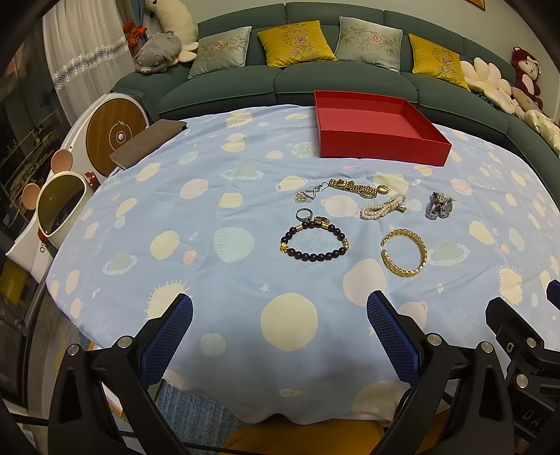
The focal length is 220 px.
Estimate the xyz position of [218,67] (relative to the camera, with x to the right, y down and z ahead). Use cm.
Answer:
(-40.3, -107.5, 103.6)

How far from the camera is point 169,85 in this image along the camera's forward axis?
3.269 feet

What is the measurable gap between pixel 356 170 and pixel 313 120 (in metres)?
0.204

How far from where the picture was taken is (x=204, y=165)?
35.7 centimetres

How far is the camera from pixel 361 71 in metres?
0.811

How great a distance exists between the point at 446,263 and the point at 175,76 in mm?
1630

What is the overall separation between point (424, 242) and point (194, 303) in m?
0.266

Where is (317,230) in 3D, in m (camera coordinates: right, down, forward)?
(0.042, -0.006, 0.247)

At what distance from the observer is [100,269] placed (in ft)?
0.799

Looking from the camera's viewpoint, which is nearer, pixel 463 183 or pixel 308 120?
pixel 463 183

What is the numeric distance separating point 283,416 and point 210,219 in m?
0.241

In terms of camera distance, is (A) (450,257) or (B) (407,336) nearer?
(B) (407,336)

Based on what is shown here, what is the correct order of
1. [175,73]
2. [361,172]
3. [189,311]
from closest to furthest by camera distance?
[189,311] → [361,172] → [175,73]

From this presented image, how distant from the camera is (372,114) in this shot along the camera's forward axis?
0.433 m

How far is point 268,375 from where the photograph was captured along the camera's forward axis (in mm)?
157

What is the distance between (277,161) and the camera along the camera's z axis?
340 mm

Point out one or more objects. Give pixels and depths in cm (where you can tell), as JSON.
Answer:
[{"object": "gold link chain", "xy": [351, 186]}, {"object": "small silver ring", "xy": [303, 213]}, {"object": "gold cuff bangle", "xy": [404, 252]}, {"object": "table", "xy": [224, 350], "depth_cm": 17.3}, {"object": "dark bead bracelet", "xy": [314, 241]}, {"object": "pearl bracelet", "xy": [383, 207]}]

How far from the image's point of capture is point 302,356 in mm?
164
